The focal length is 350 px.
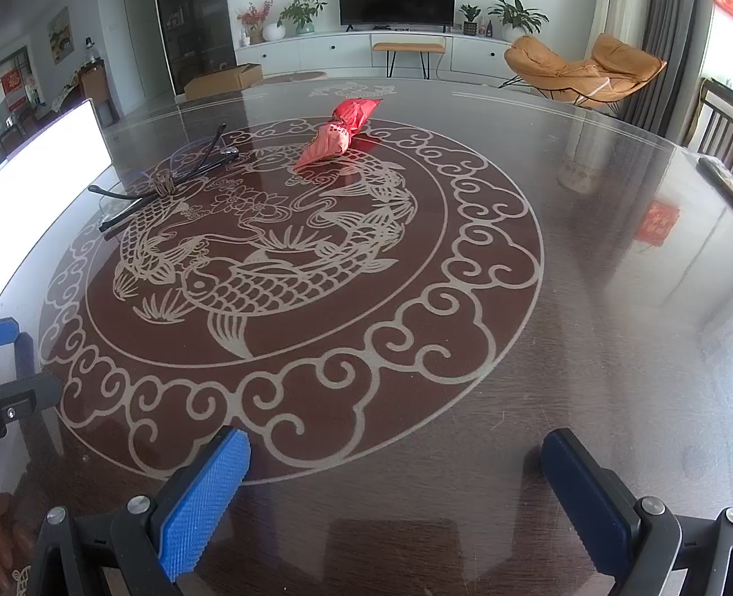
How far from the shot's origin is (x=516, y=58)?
1414mm

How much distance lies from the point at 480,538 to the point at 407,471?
0.034m

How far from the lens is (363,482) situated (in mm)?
102

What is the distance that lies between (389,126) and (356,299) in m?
0.211

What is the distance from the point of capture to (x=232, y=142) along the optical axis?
0.989ft

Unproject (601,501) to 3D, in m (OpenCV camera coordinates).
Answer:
(0.057, 0.049, 0.059)

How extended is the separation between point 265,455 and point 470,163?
0.232 metres

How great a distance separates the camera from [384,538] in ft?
0.293

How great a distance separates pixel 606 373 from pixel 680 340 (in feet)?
0.209

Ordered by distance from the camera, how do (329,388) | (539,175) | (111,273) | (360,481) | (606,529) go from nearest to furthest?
(606,529)
(360,481)
(329,388)
(111,273)
(539,175)

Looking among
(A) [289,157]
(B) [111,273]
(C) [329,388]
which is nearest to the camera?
(C) [329,388]

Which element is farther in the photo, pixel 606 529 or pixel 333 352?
pixel 333 352

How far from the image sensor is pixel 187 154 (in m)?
0.301

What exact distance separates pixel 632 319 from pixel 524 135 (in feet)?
0.733

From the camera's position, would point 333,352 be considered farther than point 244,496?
Yes

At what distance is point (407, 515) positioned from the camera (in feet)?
0.308

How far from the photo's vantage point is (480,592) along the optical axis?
0.073 meters

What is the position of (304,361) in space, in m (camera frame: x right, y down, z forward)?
(-0.025, 0.025, 0.135)

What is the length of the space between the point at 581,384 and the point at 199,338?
0.167m

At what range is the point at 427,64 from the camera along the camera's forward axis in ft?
7.086

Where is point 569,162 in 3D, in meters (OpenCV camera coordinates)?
(0.173, -0.123, 0.248)

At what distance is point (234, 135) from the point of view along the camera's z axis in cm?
31.7
